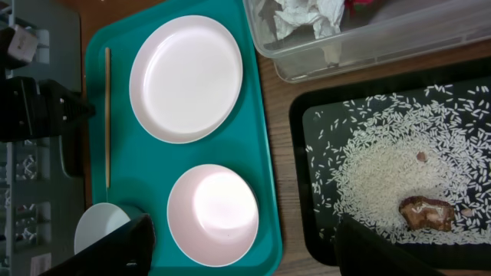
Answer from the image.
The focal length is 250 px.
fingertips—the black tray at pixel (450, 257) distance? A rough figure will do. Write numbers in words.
Twenty-eight centimetres.
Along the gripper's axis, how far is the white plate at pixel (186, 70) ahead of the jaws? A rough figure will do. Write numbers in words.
Thirty-one centimetres.
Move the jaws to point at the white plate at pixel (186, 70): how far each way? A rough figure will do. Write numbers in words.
Left nine centimetres / up one centimetre.
